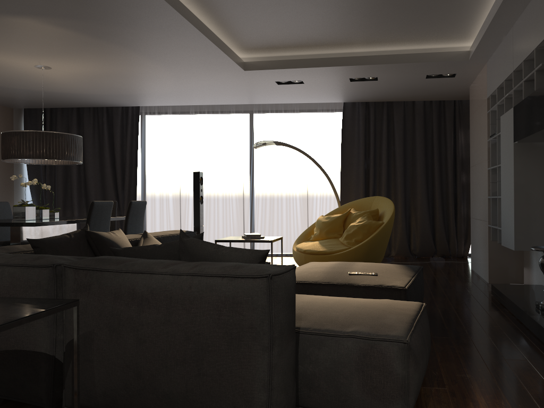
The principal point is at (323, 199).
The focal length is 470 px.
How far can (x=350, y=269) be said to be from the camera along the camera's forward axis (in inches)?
138

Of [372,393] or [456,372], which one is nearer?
[372,393]

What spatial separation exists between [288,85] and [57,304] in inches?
194

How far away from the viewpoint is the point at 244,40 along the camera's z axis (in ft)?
16.6

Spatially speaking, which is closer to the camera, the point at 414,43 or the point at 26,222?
the point at 26,222

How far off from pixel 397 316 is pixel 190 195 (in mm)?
6361

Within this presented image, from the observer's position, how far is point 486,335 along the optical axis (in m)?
3.28

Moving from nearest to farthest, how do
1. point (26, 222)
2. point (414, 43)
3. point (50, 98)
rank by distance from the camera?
1. point (26, 222)
2. point (414, 43)
3. point (50, 98)

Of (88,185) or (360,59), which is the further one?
(88,185)

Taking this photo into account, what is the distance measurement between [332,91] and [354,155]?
128 centimetres

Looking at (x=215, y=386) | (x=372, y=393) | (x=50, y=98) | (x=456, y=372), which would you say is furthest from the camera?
(x=50, y=98)

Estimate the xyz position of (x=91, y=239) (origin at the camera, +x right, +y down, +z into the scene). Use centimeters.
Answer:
(-158, 27, 319)

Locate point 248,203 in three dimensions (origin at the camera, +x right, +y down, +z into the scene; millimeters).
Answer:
(-1285, 75, 7999)

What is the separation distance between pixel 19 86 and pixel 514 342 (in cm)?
666

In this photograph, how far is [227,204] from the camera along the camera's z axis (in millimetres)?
7982

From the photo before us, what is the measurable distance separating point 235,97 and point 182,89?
82 cm

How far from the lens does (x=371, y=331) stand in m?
2.02

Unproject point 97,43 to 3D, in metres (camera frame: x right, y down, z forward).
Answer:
(-2.20, -1.52, 4.55)

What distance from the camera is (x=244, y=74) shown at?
18.8 feet

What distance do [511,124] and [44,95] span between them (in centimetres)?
633

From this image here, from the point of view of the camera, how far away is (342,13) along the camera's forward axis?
432cm

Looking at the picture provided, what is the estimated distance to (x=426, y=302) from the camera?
4364 millimetres

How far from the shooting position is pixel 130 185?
26.0 feet
